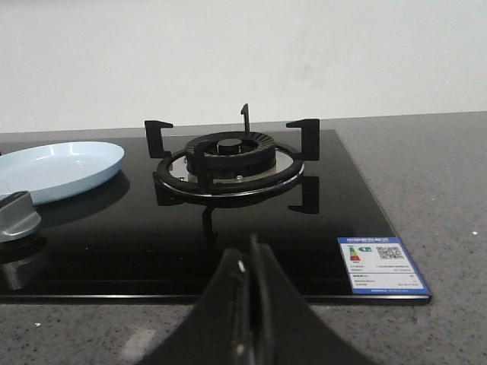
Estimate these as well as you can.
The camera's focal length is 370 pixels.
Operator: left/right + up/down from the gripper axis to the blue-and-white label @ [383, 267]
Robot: Right 9.3cm, then down 7.9cm
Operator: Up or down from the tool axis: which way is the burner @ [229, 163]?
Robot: Down
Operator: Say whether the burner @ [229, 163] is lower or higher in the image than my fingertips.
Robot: Higher
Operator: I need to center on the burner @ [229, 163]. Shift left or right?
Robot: Left
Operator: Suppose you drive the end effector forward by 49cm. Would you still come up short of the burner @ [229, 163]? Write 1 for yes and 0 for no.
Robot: 0
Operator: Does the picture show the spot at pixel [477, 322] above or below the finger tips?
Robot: Below
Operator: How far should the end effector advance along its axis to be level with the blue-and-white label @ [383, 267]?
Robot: 12.2cm
